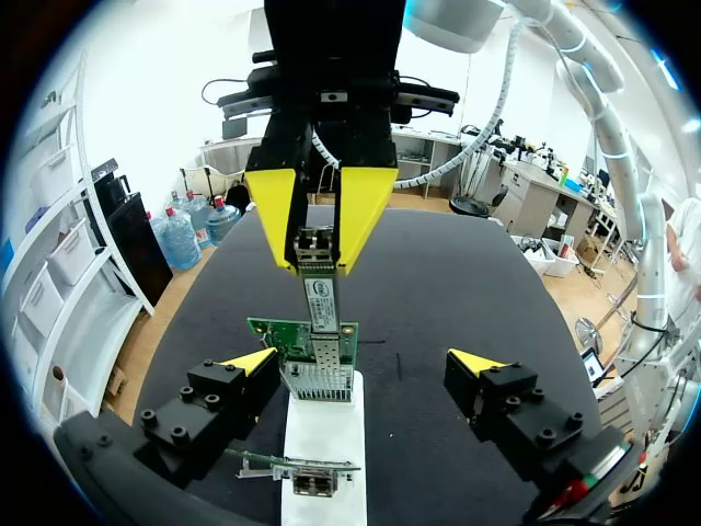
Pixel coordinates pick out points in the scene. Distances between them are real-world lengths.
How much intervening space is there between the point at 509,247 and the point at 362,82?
52.8 cm

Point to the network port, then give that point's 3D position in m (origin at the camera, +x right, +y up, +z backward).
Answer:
(326,352), at (-0.022, -0.053, -0.137)

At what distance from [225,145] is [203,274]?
2.241 m

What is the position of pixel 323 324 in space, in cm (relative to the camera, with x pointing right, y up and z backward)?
(-2.1, -3.1, -12.3)

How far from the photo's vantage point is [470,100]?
1.991m

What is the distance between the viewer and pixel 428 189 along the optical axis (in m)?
2.702

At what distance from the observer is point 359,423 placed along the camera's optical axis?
0.644 ft

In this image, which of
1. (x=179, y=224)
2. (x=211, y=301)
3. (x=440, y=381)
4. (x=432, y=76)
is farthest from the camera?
(x=432, y=76)

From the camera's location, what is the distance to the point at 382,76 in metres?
0.094

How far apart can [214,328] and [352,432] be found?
0.755 ft

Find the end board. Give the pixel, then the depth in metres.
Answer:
(287,338), 0.133 metres

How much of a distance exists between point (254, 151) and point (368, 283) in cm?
28.2

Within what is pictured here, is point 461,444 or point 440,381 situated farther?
point 440,381

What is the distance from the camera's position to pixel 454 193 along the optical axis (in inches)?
94.94

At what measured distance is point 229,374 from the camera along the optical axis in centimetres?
6.7

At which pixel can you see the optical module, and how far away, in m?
(320, 290), 0.108 m

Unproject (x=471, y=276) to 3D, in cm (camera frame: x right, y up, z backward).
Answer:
(20.1, -1.6, -38.8)

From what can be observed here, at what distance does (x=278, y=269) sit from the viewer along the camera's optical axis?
37.4cm

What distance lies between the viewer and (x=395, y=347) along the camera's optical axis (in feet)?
0.907

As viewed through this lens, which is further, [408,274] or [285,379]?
[408,274]
